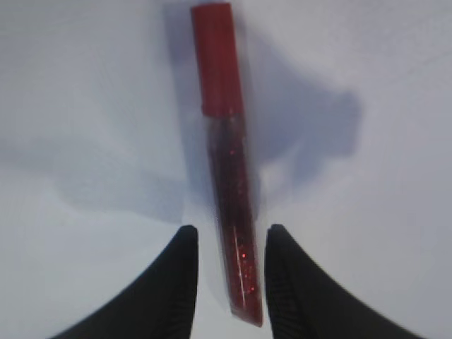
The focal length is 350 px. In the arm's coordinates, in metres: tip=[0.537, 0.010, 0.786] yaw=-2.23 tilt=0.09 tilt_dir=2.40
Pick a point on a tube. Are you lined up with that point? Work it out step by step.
Tube: pixel (224, 162)
Where the gripper would land: (232, 223)
Gap right in the picture ≈ -0.003 m
Gap up in the picture ≈ 0.025 m
Picture right, in the arm's axes = (cos(yaw), sin(yaw)) = (cos(-2.23), sin(-2.23)) = (-0.612, -0.790)
Picture up, in the arm's axes = (-sin(yaw), cos(yaw)) = (0.790, -0.612)
Move = gap right × picture right + gap up × picture up = -0.003 × (-0.612, -0.790) + 0.025 × (0.790, -0.612) = (0.022, -0.013) m
Goal = tip + move = (0.537, 0.010) + (0.022, -0.013) = (0.559, -0.003) m
Distance to move = √(0.022² + (-0.013)²) = 0.026 m
Lined up (within 0.02 m)? 0.026 ≥ 0.02, so no
